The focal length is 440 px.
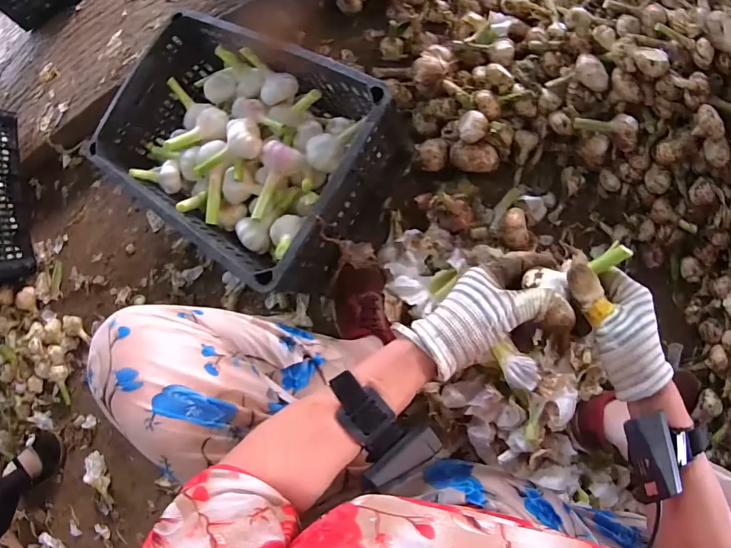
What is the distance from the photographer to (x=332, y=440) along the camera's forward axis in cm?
30.7

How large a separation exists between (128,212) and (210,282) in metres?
0.263

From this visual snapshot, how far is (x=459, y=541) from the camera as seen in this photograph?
0.684 ft

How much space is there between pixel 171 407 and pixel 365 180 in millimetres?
404

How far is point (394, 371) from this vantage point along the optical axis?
326 mm

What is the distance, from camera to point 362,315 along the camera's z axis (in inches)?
24.30

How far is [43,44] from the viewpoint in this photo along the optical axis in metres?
0.891

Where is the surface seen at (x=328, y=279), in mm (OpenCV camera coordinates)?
(-57, 9, 687)

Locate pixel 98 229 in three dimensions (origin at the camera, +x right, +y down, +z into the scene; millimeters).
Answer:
(-573, -105, 815)

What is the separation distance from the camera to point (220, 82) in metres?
0.648

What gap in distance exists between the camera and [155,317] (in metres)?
0.341

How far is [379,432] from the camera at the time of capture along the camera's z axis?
1.044ft

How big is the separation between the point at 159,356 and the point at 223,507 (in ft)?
0.454

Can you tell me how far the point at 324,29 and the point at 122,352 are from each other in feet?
2.386

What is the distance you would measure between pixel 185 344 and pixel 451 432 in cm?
39.9

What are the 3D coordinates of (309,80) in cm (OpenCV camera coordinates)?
(-8.0, -28.5, 59.7)

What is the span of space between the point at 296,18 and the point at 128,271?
1.982 feet

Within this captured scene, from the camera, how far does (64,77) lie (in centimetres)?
82.0
